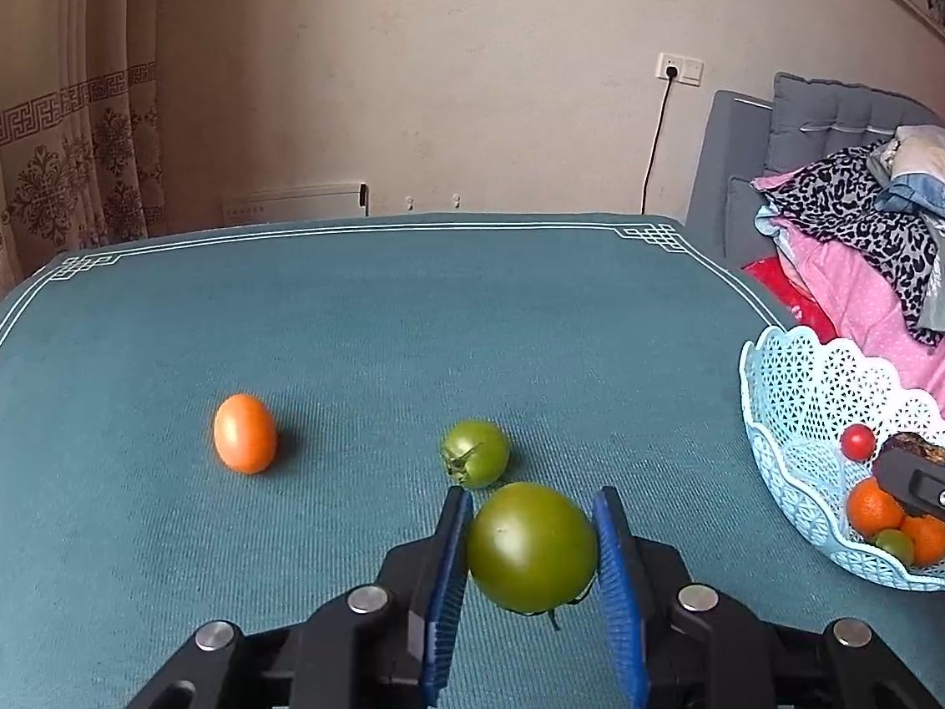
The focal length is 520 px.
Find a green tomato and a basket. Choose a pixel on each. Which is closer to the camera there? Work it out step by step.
Green tomato: pixel (532, 549), depth ≈ 10.2 cm
Basket: pixel (806, 390), depth ≈ 33.4 cm
Depths: 10.2 < 33.4
Closer: green tomato
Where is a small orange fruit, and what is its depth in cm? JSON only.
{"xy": [931, 534], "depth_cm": 21.6}
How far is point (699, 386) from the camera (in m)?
0.360
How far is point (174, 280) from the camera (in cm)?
37.2
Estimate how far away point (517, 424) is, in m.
0.307
